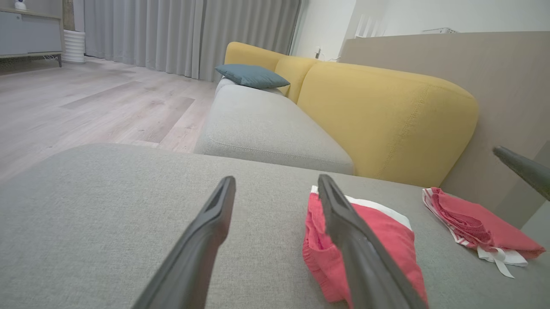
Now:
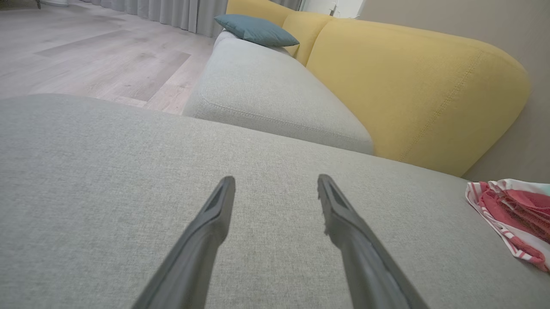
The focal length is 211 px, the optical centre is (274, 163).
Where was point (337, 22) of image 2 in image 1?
[321, 64]
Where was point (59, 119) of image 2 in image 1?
[115, 160]
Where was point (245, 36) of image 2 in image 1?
[242, 82]
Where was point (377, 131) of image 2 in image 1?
[357, 155]
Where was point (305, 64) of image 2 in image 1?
[296, 101]
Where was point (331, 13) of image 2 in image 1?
[317, 55]
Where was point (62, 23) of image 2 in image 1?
[80, 79]
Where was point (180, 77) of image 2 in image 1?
[186, 120]
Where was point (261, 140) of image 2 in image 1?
[255, 167]
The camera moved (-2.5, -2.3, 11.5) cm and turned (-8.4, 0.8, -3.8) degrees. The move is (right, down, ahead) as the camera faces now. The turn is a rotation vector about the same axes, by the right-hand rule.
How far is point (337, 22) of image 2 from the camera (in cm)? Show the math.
Same point in image 1: (321, 64)
Lens distortion: small
Corrected for the turn = (321, 64) rotated by (8.4, -0.8, 3.8) degrees = (330, 27)
Disparity in x = 330 − 337 = -7 px, too small to triangulate
Estimated depth ≈ 120.5 cm
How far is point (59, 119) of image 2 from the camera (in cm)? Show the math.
Same point in image 1: (115, 160)
Lens distortion: too large to triangulate
Estimated depth ≈ 24.0 cm
